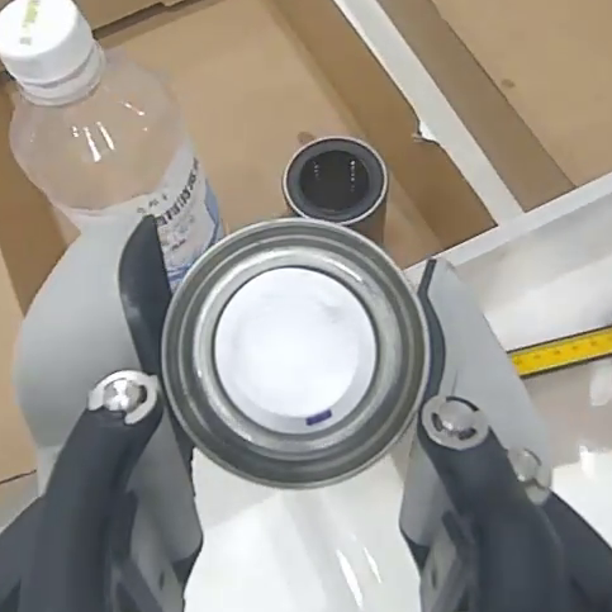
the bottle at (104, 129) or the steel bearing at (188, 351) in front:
steel bearing
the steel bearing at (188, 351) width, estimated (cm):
5
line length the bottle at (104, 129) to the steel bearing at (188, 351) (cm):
14
